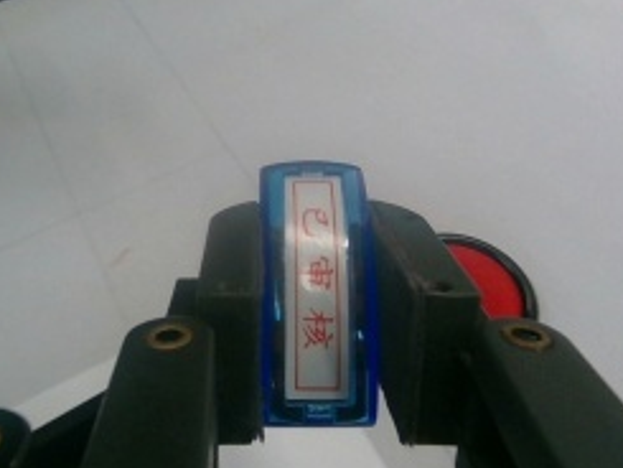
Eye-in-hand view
**Question:** Give the depth of the blue stamp at x=316, y=291 relative to the camera.
**Answer:** 8.6 cm

**Question:** Which is farther out, the point at x=41, y=166 or the point at x=34, y=441?
**Answer:** the point at x=41, y=166

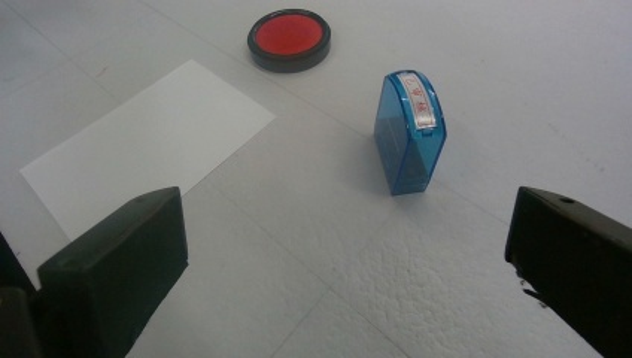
**Question:** Give the depth of the blue stamp at x=412, y=133 relative to the camera.
**Answer:** 15.4 cm

**Question:** Which is farther out, the point at x=322, y=318 or the point at x=29, y=93?
**Answer:** the point at x=29, y=93

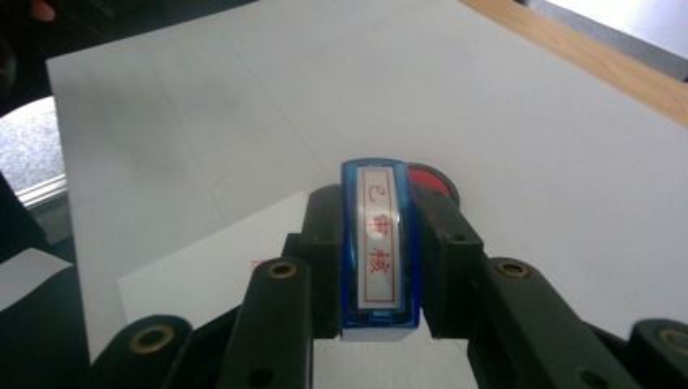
**Question:** Give the depth of the point at x=482, y=75 relative to the camera.
**Answer:** 37.3 cm

**Question:** Which is farther out, the point at x=117, y=96 or the blue stamp at x=377, y=243?
**Answer:** the point at x=117, y=96

